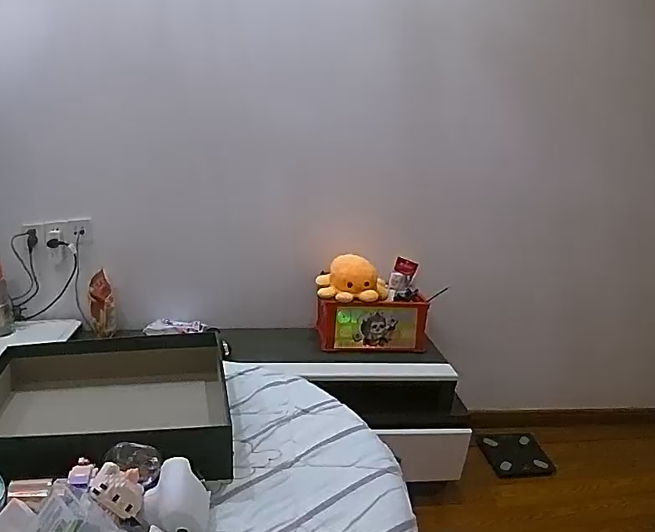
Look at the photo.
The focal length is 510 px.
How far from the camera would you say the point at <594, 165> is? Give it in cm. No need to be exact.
Roughly 180 cm
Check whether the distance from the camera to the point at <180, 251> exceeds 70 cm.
Yep
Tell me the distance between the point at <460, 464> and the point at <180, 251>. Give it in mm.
Roughly 1109 mm
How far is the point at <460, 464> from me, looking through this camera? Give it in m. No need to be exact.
Roughly 1.45 m
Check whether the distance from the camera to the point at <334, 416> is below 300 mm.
Nope
